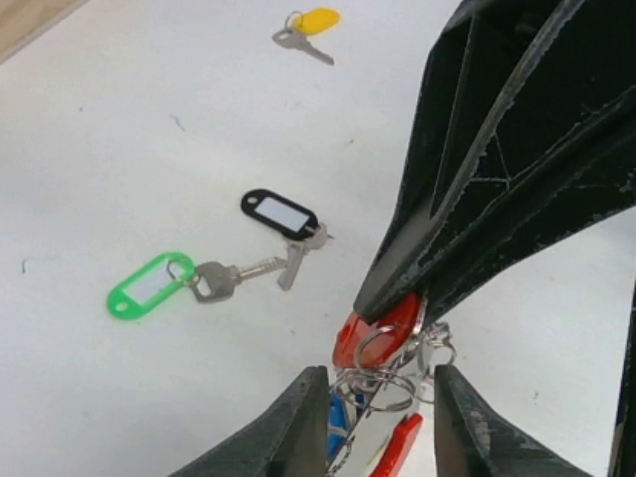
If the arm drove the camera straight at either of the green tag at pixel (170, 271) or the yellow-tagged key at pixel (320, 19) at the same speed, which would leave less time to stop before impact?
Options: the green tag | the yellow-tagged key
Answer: the green tag
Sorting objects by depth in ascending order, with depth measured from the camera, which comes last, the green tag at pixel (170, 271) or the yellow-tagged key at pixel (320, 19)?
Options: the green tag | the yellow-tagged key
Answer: the yellow-tagged key
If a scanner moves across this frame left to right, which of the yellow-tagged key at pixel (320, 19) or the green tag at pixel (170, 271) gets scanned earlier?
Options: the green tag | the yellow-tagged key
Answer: the green tag
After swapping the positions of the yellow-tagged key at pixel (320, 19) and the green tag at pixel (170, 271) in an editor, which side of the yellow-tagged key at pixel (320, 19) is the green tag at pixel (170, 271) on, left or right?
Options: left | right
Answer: right
